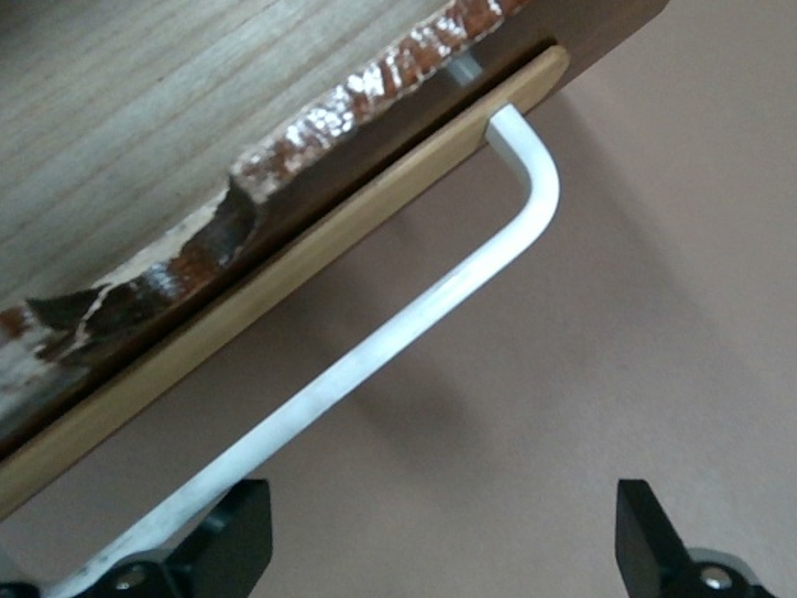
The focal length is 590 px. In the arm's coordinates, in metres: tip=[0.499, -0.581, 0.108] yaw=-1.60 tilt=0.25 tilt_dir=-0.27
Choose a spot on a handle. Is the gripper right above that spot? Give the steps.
Handle: at (447, 298)
Going straight down, the gripper lands at: (445, 458)
Error right in the image ≈ 0.000 m
Error up in the image ≈ 0.055 m
Image right, in the arm's axes = (cos(yaw), sin(yaw)) = (cos(-1.60), sin(-1.60)) = (-0.029, -1.000)
Image up, in the arm's axes = (-sin(yaw), cos(yaw)) = (1.000, -0.029)
Move = error right × image right + error up × image up = 0.000 × (-0.029, -1.000) + 0.055 × (1.000, -0.029) = (0.055, -0.002) m
Goal = tip + move = (0.499, -0.581) + (0.055, -0.002) = (0.554, -0.583) m
Distance to move = √(0.055² + (-0.002)²) = 0.055 m
Lined up (within 0.02 m)? 0.055 ≥ 0.02, so no
